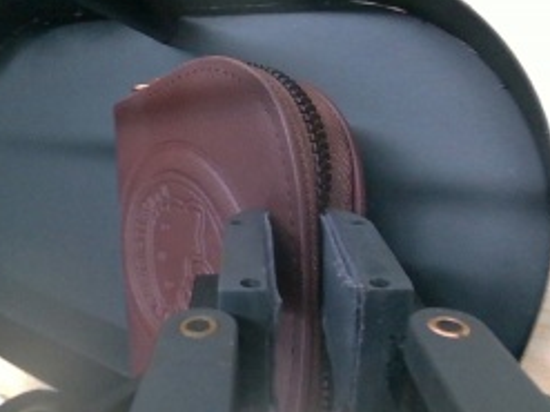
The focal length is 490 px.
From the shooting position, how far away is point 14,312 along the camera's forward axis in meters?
0.23

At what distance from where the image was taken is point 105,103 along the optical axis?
0.21 meters

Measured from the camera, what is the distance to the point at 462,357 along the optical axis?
2.51 inches

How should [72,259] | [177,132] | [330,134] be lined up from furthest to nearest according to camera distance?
[72,259]
[177,132]
[330,134]

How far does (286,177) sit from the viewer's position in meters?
0.11

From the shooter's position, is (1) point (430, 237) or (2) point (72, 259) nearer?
(1) point (430, 237)

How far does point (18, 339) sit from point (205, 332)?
7.09 inches

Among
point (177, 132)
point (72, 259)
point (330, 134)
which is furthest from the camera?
point (72, 259)

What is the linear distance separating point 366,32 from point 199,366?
0.13 meters

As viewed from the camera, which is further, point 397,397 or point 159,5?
point 159,5

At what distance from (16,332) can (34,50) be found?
0.14m

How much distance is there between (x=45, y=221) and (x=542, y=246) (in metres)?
0.20

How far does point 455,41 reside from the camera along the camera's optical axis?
0.14m

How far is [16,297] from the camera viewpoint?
22.9 cm

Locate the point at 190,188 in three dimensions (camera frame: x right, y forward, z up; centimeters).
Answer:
(-2.4, 13.4, 0.5)

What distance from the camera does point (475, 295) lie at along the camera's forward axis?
0.14m

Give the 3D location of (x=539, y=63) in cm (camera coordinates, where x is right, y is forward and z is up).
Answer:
(7.1, 13.5, 3.8)

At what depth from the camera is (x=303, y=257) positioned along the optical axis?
0.335 ft

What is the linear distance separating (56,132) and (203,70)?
0.12 metres

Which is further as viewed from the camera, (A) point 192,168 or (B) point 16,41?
(B) point 16,41

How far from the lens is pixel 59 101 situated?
224 mm

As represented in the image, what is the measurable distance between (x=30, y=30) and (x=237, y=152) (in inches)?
7.24

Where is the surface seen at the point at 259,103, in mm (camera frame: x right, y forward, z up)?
(-4, 111, 23)
